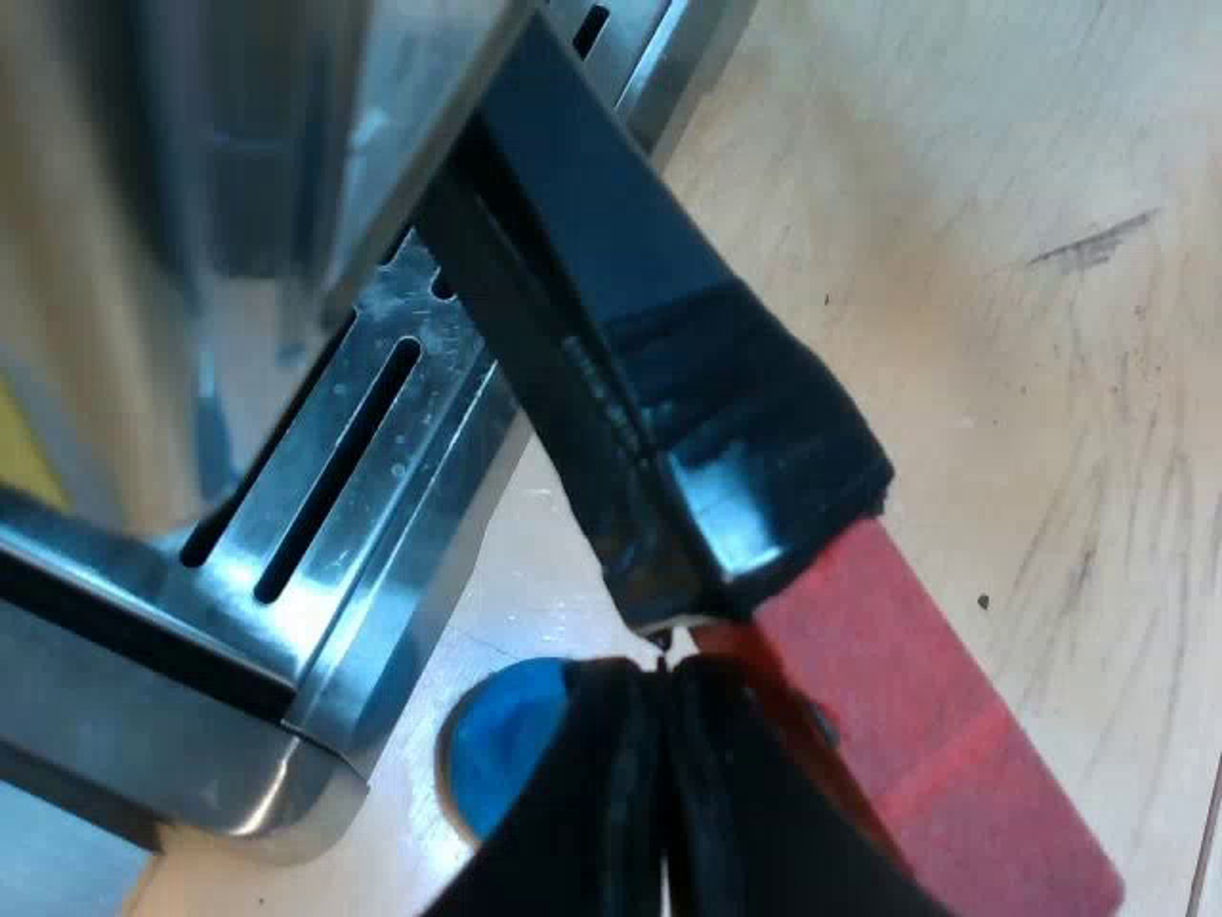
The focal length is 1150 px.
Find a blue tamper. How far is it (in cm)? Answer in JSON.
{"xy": [501, 736], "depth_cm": 27.4}
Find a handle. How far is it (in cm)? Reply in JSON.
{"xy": [631, 363], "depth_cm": 11.0}
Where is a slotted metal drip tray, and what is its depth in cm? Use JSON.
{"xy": [363, 478], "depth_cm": 24.2}
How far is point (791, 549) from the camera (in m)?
0.109
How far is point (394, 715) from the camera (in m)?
0.257
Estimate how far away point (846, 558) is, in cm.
11.4
